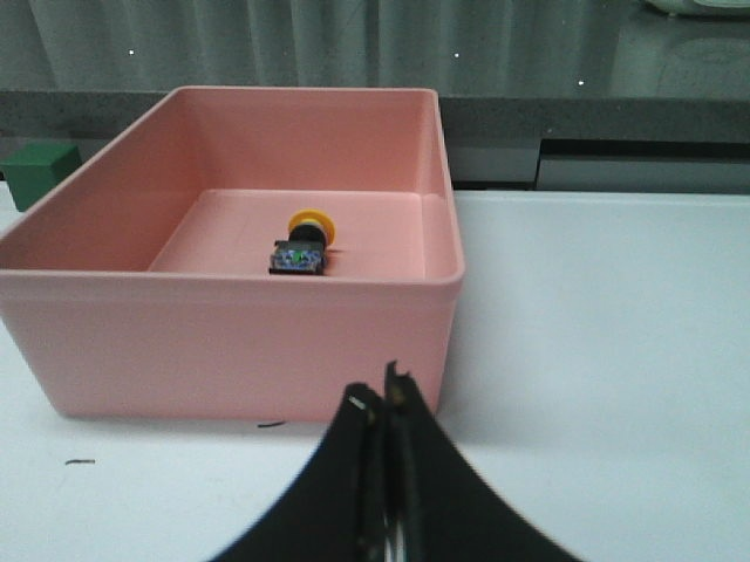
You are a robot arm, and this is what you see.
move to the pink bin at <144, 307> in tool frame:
left 0.113 m, down 0.045 m, forward 0.155 m
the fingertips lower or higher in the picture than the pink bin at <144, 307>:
lower
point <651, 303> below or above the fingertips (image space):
above
